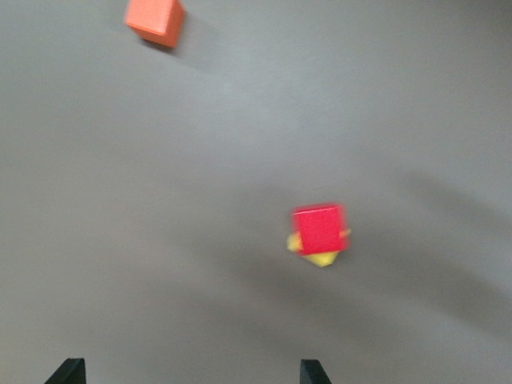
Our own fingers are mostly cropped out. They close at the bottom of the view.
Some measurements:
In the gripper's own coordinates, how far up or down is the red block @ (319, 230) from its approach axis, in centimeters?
up by 4.1 centimeters
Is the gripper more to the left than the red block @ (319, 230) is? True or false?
true
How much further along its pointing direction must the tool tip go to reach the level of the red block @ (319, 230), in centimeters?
23.1 centimeters
